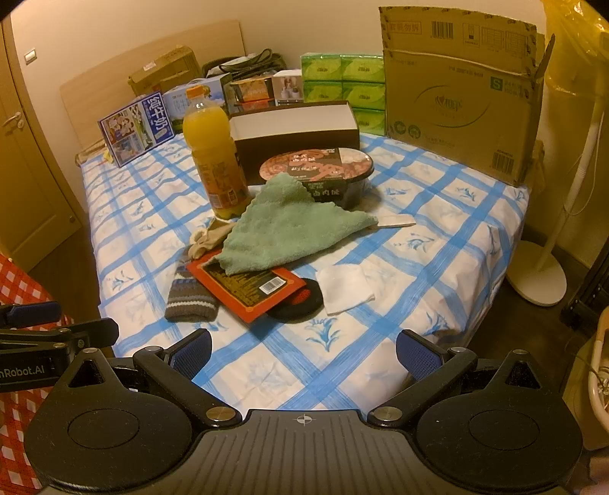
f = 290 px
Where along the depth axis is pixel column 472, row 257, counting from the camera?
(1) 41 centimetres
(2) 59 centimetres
1
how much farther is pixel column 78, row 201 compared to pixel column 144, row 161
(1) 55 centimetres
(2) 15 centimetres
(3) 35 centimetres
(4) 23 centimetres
1
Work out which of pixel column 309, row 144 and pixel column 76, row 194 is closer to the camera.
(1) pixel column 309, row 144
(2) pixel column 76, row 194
1
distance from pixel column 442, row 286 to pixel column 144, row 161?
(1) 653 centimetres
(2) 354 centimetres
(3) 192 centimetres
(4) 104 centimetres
4
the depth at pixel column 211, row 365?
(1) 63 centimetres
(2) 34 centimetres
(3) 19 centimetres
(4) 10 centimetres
2
